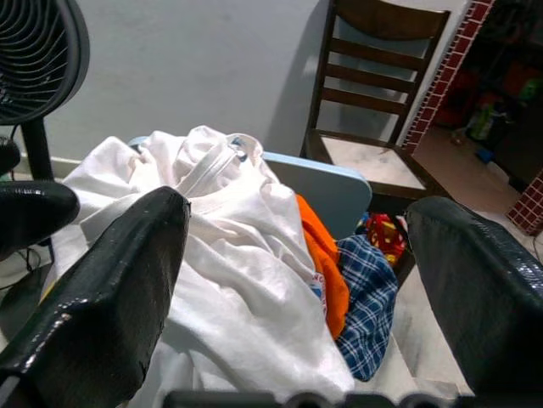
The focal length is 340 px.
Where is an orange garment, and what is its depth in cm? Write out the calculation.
Position in the image: (321, 246)
Endpoints: (312, 210), (343, 328)
Apparent span = sqrt((343 - 312)^2 + (328 - 210)^2) = 122 px
Real span ≈ 14.1 cm
Depth = focal length * real span / apparent span = 340 * 14.1 / 122 = 39.3 cm
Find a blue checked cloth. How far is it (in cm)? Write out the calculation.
Position in the image: (368, 275)
Endpoints: (366, 380), (367, 241)
Apparent span = sqrt((367 - 366)^2 + (380 - 241)^2) = 139 px
Real span ≈ 14.6 cm
Depth = focal length * real span / apparent span = 340 * 14.6 / 139 = 35.7 cm
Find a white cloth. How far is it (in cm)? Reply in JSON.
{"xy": [246, 329], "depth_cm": 20.5}
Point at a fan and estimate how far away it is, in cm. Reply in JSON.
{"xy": [44, 37], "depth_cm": 49.3}
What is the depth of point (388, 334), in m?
0.37
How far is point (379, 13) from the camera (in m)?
1.06
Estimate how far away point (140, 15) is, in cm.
103.5
